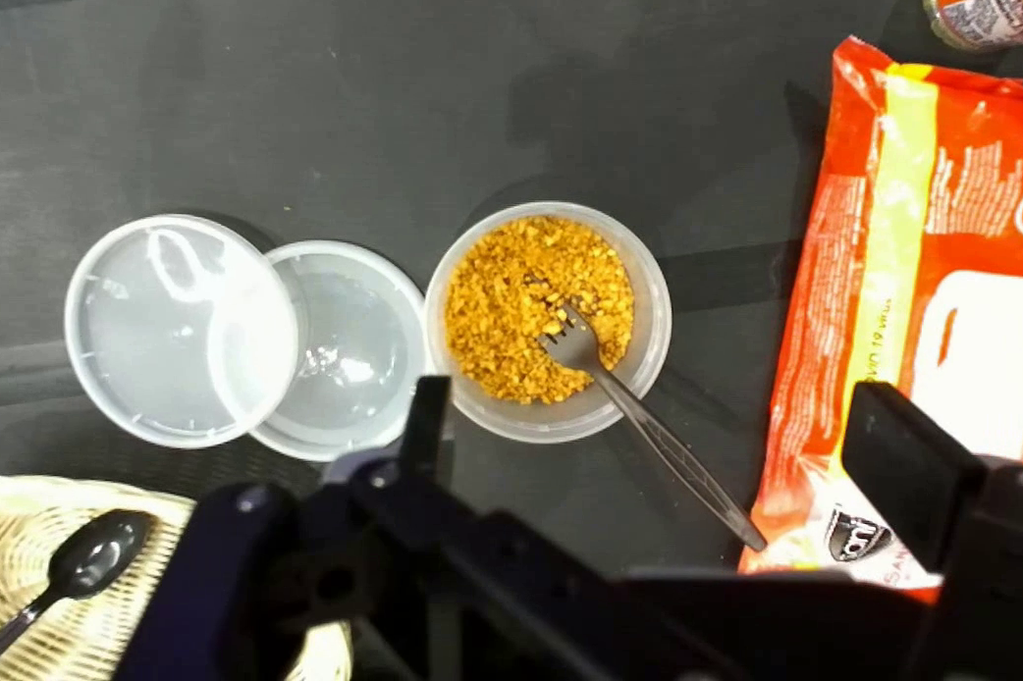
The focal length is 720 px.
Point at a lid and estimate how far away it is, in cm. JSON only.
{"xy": [181, 321], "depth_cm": 37.1}
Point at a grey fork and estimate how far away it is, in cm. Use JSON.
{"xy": [569, 345], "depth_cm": 36.9}
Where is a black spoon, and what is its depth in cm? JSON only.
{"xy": [93, 554], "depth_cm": 38.3}
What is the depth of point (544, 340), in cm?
37.2
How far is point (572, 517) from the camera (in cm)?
41.1
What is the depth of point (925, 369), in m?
0.330
